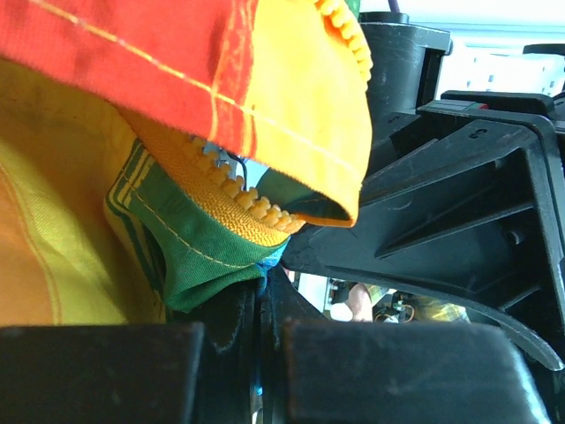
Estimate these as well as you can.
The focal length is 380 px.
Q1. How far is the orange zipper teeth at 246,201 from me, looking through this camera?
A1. ~8.6 cm.

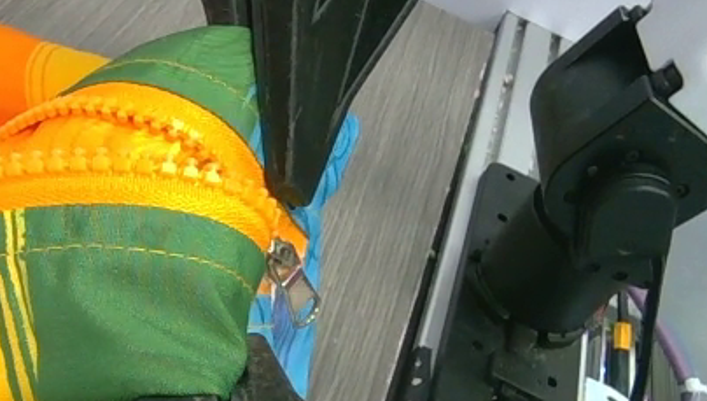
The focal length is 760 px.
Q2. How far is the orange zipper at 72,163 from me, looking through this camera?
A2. ~11.0 cm.

